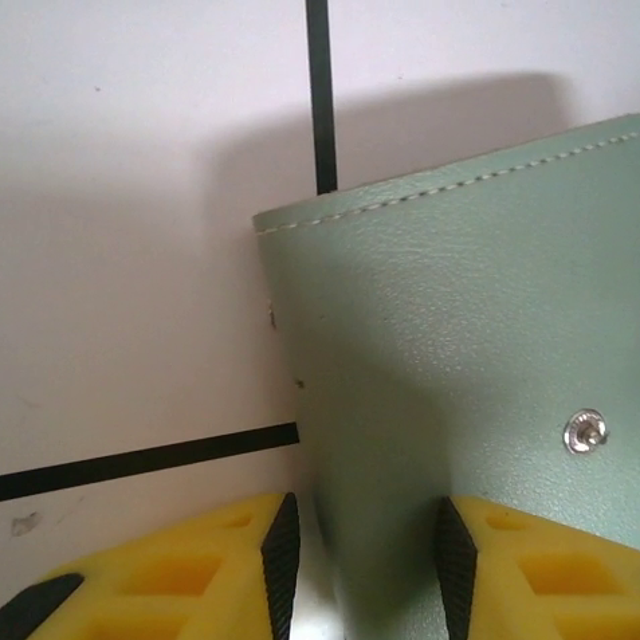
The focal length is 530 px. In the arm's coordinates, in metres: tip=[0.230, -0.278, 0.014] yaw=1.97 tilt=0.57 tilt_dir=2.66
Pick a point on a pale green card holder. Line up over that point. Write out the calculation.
Pale green card holder: pixel (476, 301)
Going straight down, the gripper lands at: (370, 518)
Offset right in the picture ≈ 0.015 m
Offset up in the picture ≈ 0.038 m
Picture right, in the arm's axes = (cos(yaw), sin(yaw)) = (cos(1.97), sin(1.97)) = (-0.389, 0.921)
Picture up, in the arm's axes = (-sin(yaw), cos(yaw)) = (-0.921, -0.389)
Move = offset right * picture right + offset up * picture up = 0.015 * (-0.389, 0.921) + 0.038 * (-0.921, -0.389) = (-0.041, -0.001) m
New position = tip + move = (0.230, -0.278) + (-0.041, -0.001) = (0.189, -0.279) m
Distance to move = sqrt((-0.041)^2 + (-0.001)^2) = 0.041 m
Lined up before moving (within 0.02 m)? 0.041 >= 0.02, so no
